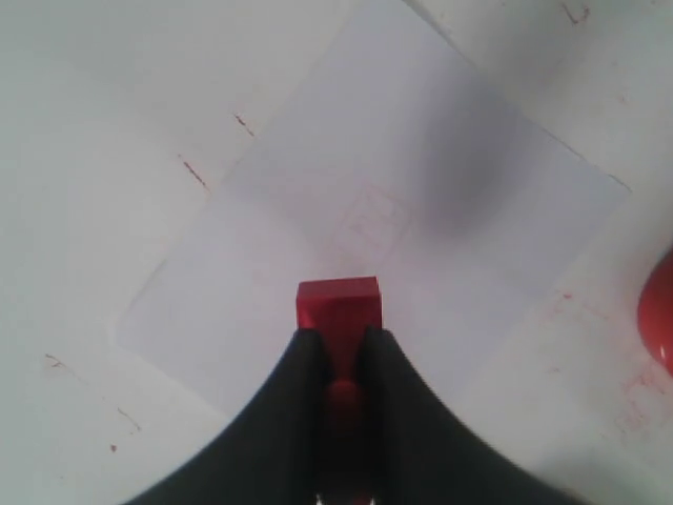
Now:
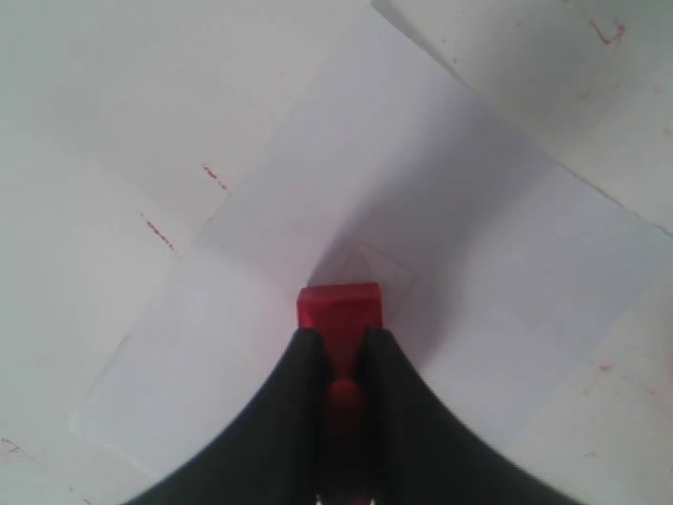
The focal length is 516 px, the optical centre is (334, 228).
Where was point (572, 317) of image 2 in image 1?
[540, 253]
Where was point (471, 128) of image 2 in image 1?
[462, 90]
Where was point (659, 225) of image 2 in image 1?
[614, 177]
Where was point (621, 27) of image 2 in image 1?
[587, 10]
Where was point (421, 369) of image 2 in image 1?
[413, 296]
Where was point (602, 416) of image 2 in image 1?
[563, 338]
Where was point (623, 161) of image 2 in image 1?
[585, 122]
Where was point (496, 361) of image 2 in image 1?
[477, 289]
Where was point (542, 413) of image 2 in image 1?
[513, 335]
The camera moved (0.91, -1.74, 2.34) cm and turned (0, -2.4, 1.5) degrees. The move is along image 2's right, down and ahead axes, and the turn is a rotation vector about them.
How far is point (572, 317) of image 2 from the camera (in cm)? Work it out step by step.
Same point in image 1: (540, 253)
Lens distortion: small
With the camera's turn undone = (540, 253) rotated by (0, 2.4, -1.5) degrees = (566, 248)
Shift in y = 248 − 317 = -69 px
Pixels from centre = 248 − 228 = 20 px
Depth = (focal length × move down − pixels from centre × move ahead) / shift = (516 × (-1.74) − 20 × 2.34) / (-69) = (-897.84 − 46.8) / (-69) = -944.64 / (-69) = 13.7 cm
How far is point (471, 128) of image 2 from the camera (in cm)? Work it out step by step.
Same point in image 1: (462, 90)
Lens distortion: small
With the camera's turn undone = (462, 90) rotated by (0, 2.4, -1.5) degrees = (481, 85)
Shift in y = 85 − 128 = -43 px
Pixels from centre = 85 − 228 = -143 px
Depth = (focal length × move down − pixels from centre × move ahead) / shift = (516 × (-1.74) − (-143) × 2.34) / (-43) = (-897.84 − (-334.62)) / (-43) = -563.22 / (-43) = 13.1 cm
